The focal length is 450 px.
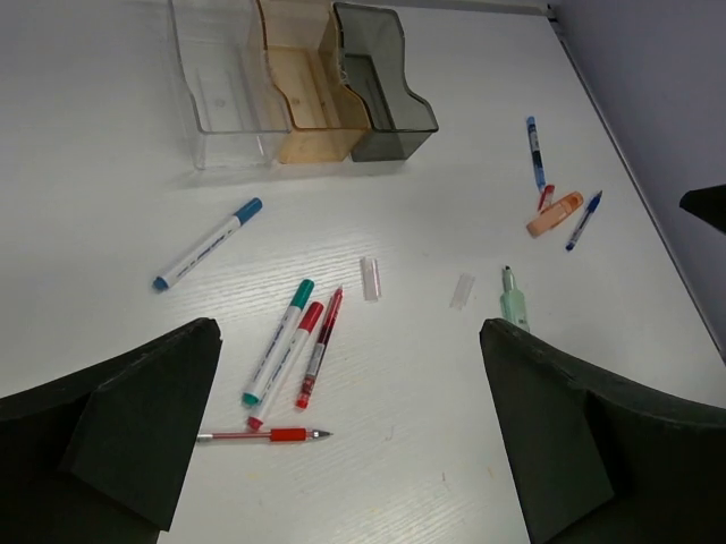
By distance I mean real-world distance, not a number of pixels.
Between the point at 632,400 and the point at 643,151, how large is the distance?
80.4 centimetres

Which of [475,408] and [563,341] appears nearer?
[475,408]

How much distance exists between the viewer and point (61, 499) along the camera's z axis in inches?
2.95

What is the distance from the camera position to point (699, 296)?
0.681 meters

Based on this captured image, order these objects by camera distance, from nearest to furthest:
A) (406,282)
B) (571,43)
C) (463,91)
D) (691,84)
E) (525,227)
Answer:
(406,282) → (525,227) → (463,91) → (691,84) → (571,43)

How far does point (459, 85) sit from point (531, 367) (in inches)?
22.66

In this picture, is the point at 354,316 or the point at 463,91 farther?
the point at 463,91

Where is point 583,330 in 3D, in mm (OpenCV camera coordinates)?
(269, 65, 548)

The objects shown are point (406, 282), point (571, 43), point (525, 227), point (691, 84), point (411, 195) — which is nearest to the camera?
point (406, 282)

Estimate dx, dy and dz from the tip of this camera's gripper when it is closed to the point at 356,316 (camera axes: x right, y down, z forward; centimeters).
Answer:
(-0.3, 2.1, 28.0)

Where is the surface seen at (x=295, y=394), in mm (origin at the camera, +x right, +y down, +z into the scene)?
(-61, 101, 383)

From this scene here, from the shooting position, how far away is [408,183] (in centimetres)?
50.9

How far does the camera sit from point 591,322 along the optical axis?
558 mm

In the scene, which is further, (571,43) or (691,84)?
(571,43)

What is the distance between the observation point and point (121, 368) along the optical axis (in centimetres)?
9.8

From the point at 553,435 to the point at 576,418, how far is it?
13 mm

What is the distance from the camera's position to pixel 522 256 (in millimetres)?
545

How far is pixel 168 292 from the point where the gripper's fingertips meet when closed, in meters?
0.269

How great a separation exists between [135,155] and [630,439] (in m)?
0.428

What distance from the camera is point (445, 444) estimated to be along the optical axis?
0.425 metres

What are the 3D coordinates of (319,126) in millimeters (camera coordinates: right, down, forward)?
(-51, -166, 483)

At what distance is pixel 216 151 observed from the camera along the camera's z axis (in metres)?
0.392

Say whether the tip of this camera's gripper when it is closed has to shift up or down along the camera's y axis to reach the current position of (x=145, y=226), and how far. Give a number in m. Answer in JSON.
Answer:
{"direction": "up", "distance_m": 0.061}

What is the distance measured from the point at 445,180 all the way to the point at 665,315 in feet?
1.247

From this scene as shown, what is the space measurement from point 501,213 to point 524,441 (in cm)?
47.6

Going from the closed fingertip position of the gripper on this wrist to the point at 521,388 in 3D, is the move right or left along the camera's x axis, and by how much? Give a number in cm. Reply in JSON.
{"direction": "right", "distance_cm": 4.6}

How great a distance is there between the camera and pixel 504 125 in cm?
61.0
